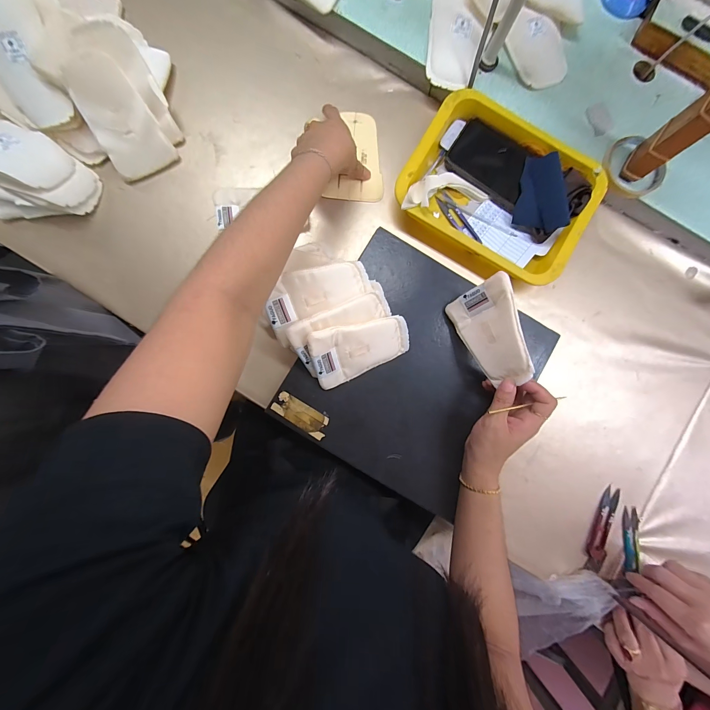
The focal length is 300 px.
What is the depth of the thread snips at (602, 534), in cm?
43.6
